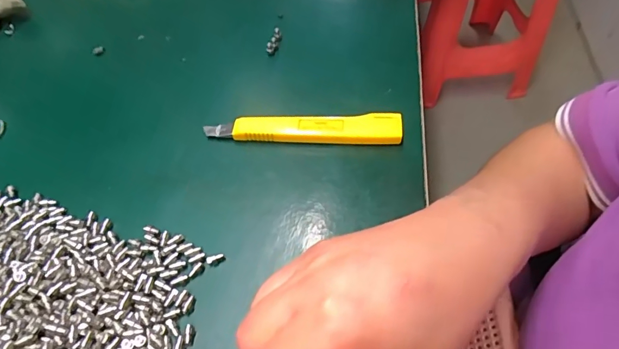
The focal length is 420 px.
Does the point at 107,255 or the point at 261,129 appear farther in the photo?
the point at 261,129

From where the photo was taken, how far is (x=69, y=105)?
1.152 feet

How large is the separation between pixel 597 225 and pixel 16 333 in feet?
1.071

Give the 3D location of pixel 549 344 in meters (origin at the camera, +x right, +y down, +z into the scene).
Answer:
(0.129, 0.091, 0.226)

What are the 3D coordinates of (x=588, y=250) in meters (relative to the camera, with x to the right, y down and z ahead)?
(0.159, 0.043, 0.239)

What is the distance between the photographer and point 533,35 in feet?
3.693

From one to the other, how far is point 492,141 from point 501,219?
1262 mm

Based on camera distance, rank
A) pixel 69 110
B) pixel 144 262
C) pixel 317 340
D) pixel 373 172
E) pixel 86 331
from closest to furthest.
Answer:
1. pixel 317 340
2. pixel 86 331
3. pixel 144 262
4. pixel 373 172
5. pixel 69 110

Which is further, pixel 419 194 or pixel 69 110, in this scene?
pixel 69 110

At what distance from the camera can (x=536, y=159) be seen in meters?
0.279

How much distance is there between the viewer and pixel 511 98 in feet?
4.178

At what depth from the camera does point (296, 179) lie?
0.273 meters

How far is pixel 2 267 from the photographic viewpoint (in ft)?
0.798

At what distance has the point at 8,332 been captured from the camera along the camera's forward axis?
0.219 metres

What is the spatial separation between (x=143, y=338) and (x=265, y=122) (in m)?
0.150

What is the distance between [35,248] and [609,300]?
1.018 feet

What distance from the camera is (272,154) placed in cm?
28.6

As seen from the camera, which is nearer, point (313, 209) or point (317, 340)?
point (317, 340)

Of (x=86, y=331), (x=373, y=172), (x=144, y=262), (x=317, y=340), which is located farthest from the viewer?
(x=373, y=172)

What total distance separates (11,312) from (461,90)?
1239 millimetres

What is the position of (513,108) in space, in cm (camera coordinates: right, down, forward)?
(63.0, -20.4, 129.9)

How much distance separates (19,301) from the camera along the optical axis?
0.758 ft

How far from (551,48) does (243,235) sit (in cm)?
126.1
